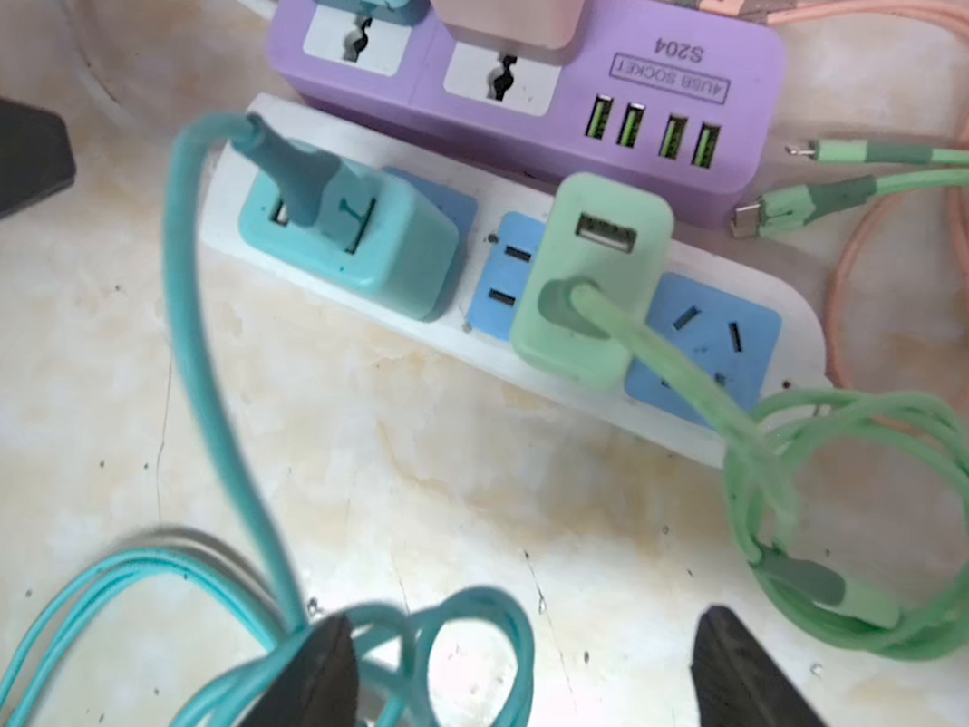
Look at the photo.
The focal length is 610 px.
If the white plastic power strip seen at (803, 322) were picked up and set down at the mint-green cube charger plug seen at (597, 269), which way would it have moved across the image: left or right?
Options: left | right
left
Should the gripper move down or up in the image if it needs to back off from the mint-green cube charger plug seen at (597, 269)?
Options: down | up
down
